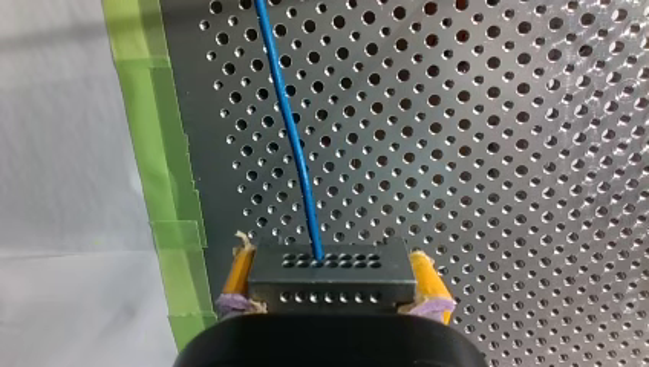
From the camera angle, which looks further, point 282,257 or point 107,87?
point 107,87

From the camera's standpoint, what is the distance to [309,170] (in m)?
0.34

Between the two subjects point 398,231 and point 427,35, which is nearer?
point 427,35

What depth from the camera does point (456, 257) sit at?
359 millimetres

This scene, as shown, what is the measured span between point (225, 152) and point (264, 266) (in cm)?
23.4

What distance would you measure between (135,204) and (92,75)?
0.10 m

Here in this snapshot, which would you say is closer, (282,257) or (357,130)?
(282,257)

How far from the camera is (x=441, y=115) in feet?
1.03

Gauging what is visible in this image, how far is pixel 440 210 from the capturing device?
342 mm

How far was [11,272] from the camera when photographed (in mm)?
387

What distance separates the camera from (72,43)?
12.26 inches

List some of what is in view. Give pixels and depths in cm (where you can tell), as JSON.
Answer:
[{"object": "dark connector", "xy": [329, 280], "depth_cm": 10.6}, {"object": "table", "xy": [496, 153], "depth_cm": 32.3}, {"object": "green tape", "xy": [164, 176], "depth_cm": 34.3}, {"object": "blue cable", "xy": [286, 115]}]

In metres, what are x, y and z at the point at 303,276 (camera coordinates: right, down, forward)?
(-0.005, 0.019, 0.108)

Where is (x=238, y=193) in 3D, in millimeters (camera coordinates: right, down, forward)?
(-66, -2, 345)

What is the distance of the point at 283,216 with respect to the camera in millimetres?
354

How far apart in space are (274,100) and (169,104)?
0.07 m

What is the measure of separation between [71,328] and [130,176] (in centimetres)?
16.2

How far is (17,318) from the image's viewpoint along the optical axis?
1.332 feet
